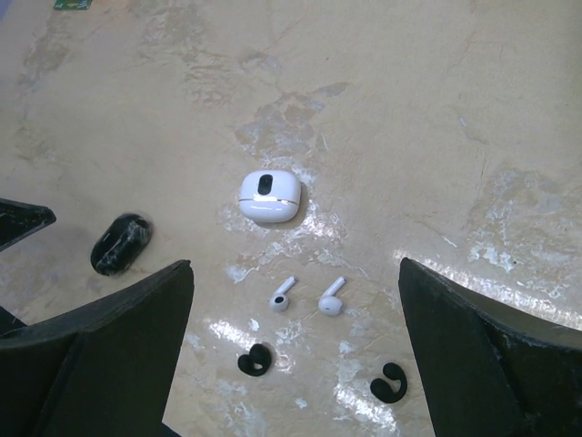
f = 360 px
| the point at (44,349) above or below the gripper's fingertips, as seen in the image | below |
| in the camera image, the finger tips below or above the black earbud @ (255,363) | above |
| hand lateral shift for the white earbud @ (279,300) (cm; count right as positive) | -1.4 |
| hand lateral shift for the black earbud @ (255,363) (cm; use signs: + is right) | -3.2 |
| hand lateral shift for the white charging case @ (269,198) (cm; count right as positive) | -2.2 |
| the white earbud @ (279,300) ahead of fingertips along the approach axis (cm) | 5.4 |
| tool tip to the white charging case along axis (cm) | 12.3 |
